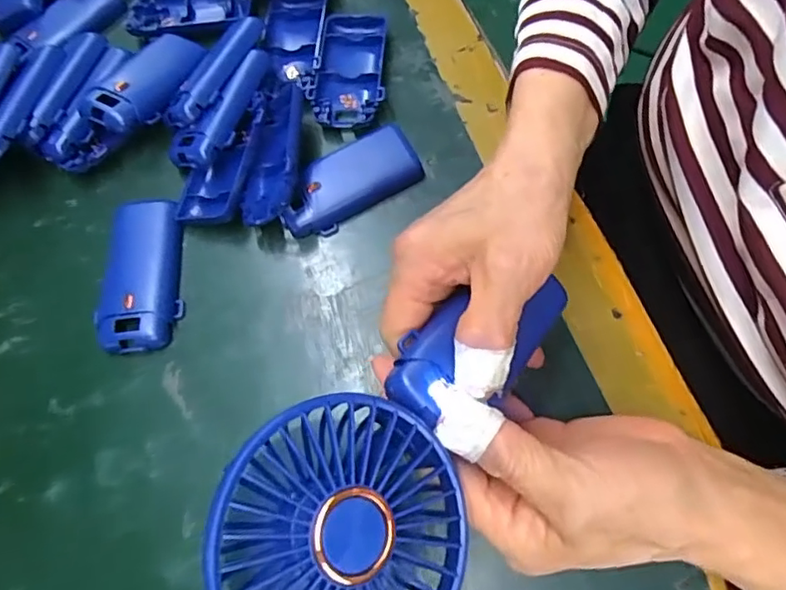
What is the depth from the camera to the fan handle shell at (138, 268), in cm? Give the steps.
Opposite edges: (139, 202), (138, 353)
Real size across the view ≈ 9.2 cm
Apparent size = √((139 − 138)² + (353 − 202)²) = 151 px
Focal length ≈ 560 px
Distance = focal length × real size / apparent size = 560 × 9.2 / 151 = 34.1 cm
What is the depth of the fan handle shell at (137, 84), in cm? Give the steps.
Opposite edges: (100, 126), (198, 43)
Real size across the view ≈ 8.7 cm
Apparent size = √((198 − 100)² + (126 − 43)²) = 128 px
Distance = focal length × real size / apparent size = 560 × 8.7 / 128 = 38.1 cm
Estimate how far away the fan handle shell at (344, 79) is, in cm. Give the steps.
Opposite edges: (351, 14), (346, 129)
Real size across the view ≈ 8.0 cm
Apparent size = √((351 − 346)² + (129 − 14)²) = 115 px
Distance = focal length × real size / apparent size = 560 × 8.0 / 115 = 39.0 cm
